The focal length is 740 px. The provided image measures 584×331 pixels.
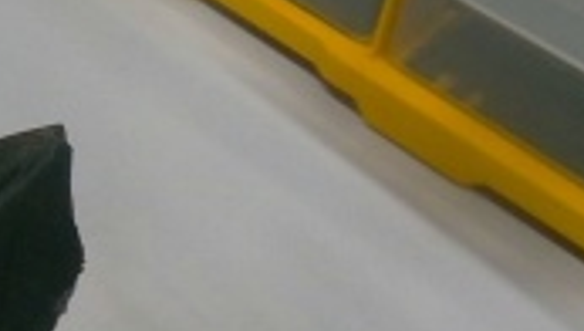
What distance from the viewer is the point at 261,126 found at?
0.991 ft

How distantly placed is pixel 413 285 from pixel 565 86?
8.9 cm

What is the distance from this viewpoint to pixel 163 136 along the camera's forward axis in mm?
288

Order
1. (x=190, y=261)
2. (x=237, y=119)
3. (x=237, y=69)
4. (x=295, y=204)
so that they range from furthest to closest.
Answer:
(x=237, y=69) → (x=237, y=119) → (x=295, y=204) → (x=190, y=261)

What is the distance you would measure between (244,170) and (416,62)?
0.082 metres

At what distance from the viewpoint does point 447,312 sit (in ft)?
0.835

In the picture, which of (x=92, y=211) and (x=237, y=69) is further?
(x=237, y=69)

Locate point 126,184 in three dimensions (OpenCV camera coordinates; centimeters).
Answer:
(-6.0, 0.6, 26.9)

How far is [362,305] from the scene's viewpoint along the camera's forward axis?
9.86 inches

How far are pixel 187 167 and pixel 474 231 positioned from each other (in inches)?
4.42

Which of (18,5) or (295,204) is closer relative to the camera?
(295,204)

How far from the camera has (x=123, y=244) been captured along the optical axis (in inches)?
9.85

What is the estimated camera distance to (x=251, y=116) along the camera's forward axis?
30.5 centimetres

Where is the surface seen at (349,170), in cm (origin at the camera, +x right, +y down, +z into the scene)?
(2.3, 0.2, 29.3)

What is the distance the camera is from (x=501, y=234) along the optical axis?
284 millimetres

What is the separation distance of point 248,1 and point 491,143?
126 millimetres

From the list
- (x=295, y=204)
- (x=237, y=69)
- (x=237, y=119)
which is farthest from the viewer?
(x=237, y=69)

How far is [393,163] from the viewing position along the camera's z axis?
30.1cm

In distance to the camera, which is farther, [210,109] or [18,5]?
[18,5]

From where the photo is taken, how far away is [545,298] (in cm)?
26.6

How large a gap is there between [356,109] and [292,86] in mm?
30

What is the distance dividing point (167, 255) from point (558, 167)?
14.7 centimetres

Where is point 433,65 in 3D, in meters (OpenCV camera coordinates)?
(0.057, -0.040, 0.290)
